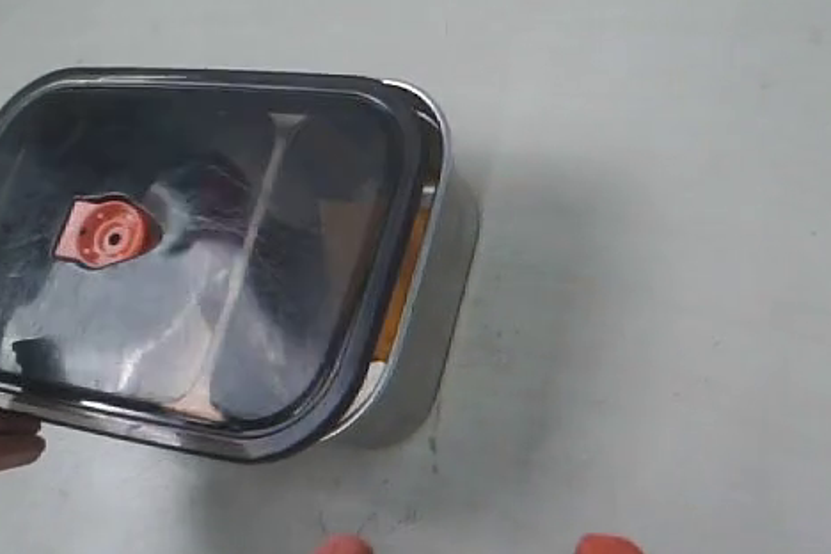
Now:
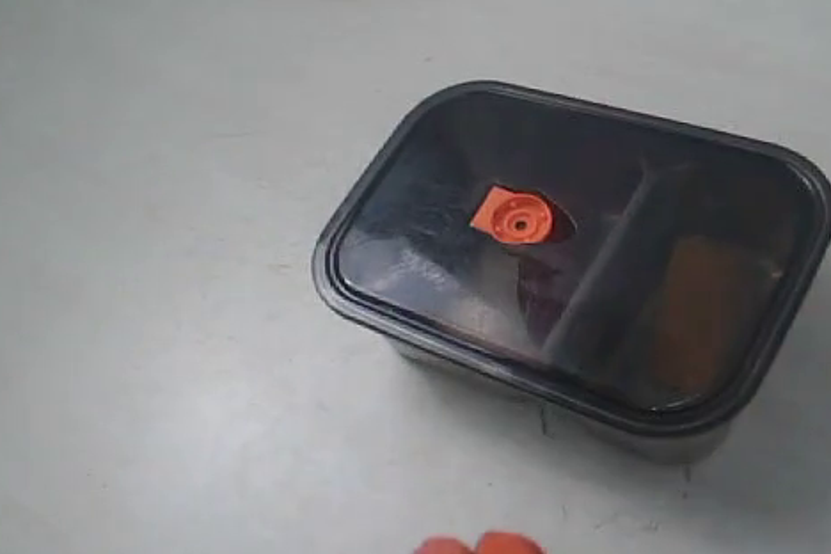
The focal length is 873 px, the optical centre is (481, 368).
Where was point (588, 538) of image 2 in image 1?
hidden
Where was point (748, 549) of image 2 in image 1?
[504, 507]
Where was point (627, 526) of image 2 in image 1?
[386, 522]
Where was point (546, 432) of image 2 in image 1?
hidden
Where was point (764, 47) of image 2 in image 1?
out of view
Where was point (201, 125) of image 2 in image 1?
out of view
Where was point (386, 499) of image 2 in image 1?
out of view
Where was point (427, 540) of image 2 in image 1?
out of view
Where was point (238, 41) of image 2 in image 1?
out of view
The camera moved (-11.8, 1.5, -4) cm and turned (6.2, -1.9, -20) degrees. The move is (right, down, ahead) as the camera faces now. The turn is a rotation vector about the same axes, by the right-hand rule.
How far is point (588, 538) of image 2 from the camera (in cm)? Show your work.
Same point in image 1: hidden, so can't triangulate
Depth by eye ≈ 39.1 cm
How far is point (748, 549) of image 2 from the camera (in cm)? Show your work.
Same point in image 1: (504, 507)
Lens distortion: small
With the camera's turn undone = (504, 507) rotated by (-6.2, 1.9, 20) degrees = (467, 609)
Shift in x = 467 - 748 = -281 px
Pixels from centre = 467 - 481 = -14 px
Depth = (focal length · move right - pixels from centre · move ahead) / shift = (873 · (-11.8) - (-14) · (-4)) / (-281) = (-10301.4 - 56) / (-281) = -10357.4 / (-281) = 36.9 cm
